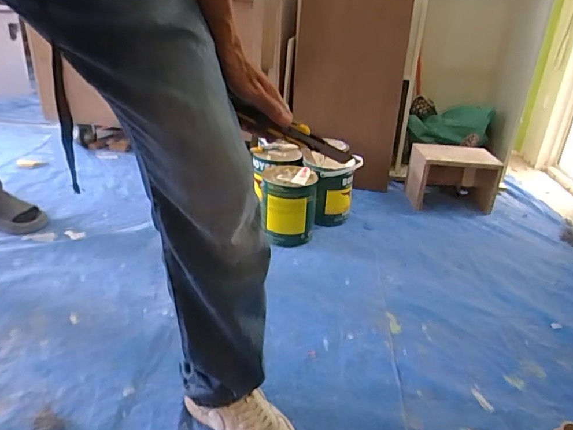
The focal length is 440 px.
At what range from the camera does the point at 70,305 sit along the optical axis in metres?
1.105

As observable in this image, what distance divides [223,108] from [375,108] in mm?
1299

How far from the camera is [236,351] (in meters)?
0.649

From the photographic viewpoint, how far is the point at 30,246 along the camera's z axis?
4.218 ft

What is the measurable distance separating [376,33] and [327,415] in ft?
4.722

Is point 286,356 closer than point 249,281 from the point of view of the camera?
No

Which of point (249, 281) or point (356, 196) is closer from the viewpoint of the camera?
point (249, 281)

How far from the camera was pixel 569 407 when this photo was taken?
850 mm

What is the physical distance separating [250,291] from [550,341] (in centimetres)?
82.9

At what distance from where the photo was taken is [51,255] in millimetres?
1262

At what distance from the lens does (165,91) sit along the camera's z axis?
0.481 m

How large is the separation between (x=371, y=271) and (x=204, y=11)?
0.902 meters

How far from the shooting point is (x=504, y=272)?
4.324 ft

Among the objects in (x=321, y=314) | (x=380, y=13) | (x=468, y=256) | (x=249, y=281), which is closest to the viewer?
(x=249, y=281)

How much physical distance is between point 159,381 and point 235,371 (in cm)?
30.5

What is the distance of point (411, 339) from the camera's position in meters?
1.005

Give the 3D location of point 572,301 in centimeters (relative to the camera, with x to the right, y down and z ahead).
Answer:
(86.2, 26.1, 122.0)

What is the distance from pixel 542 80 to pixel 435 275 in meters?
1.716

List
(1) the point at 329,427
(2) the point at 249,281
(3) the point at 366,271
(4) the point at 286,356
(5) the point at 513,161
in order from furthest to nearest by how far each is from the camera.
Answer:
(5) the point at 513,161, (3) the point at 366,271, (4) the point at 286,356, (1) the point at 329,427, (2) the point at 249,281

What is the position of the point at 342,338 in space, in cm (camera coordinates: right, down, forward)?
(13.0, 28.0, 98.4)

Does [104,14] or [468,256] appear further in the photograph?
[468,256]

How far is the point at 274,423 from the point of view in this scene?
2.343 feet

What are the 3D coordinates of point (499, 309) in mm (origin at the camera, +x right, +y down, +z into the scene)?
(584, 260, 1132)
